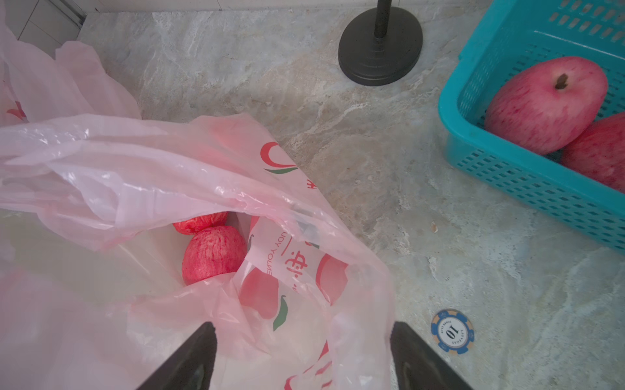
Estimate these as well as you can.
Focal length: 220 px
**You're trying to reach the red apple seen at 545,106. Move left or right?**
From what I can see, right.

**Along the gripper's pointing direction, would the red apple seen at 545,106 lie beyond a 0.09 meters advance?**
Yes.

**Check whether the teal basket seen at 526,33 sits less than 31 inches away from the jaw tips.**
Yes.

